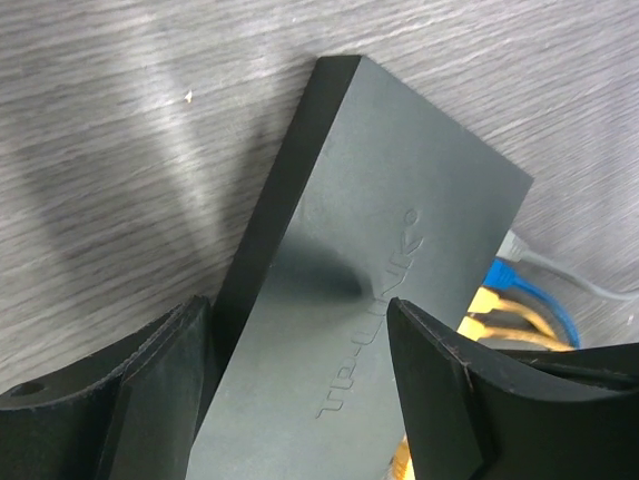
In three-dimensional space, how far apart are the surface at [107, 125] and the surface at [228, 244]? Tell me briefly.
Answer:
2.1 in or so.
In three-dimensional space, how far apart are the surface at [531, 38] and the surface at [572, 222]? Tell me briefly.
Answer:
4.4 in or so.
In three-dimensional space, how far apart are the surface at [59, 372] and the surface at [397, 351]? Tell me briefly.
Answer:
3.6 in or so.
For this image, determine the depth of the surface at [107, 125]. Tell me briefly.
Answer:
It's roughly 4.7 in from the lens.
Which is the more faraway one, the surface at [228, 244] or the surface at [531, 38]? Tell me briefly.
Answer:
It's the surface at [531, 38].
Find the distance between the surface at [572, 222] and the camera. Tell me briefly.
Answer:
The camera is 9.8 in from the surface at [572, 222].
When you look at this photo, can you tell me which of the two, the surface at [404, 90] or the surface at [59, 372], is positioned farther away from the camera that took it? Tell me briefly.
Answer:
I think the surface at [404, 90].
What depth does the camera see the surface at [397, 351] at? Tell me briefly.
Answer:
Close to 5.2 in.
